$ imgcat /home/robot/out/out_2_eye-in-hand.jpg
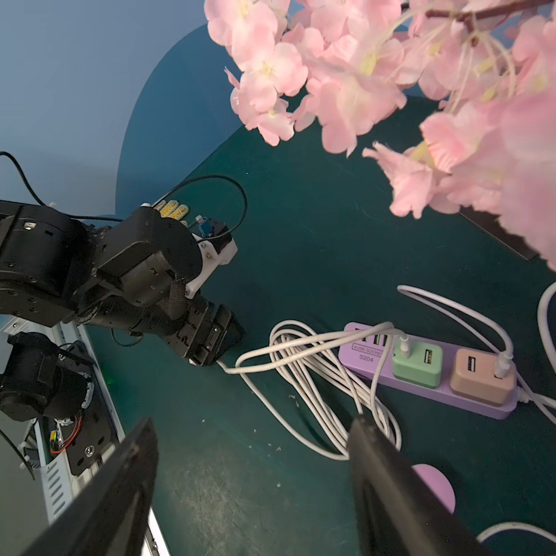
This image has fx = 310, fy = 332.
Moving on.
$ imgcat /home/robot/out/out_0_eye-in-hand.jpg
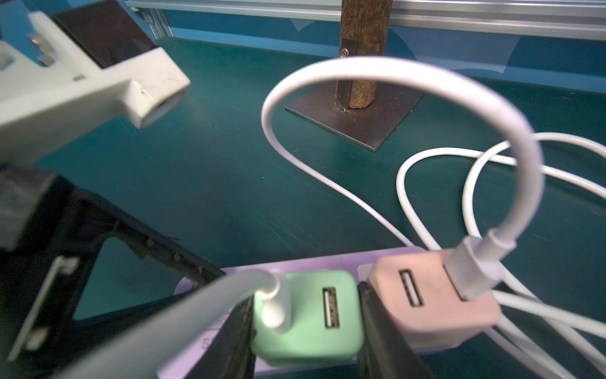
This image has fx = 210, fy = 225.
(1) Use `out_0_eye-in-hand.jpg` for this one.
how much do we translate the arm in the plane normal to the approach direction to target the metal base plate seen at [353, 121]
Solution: 5.7 cm to the right / 2.8 cm up
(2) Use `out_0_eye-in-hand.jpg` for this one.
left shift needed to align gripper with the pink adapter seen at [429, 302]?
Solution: no
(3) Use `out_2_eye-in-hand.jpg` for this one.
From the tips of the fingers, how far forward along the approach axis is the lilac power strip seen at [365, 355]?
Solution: about 21.0 cm
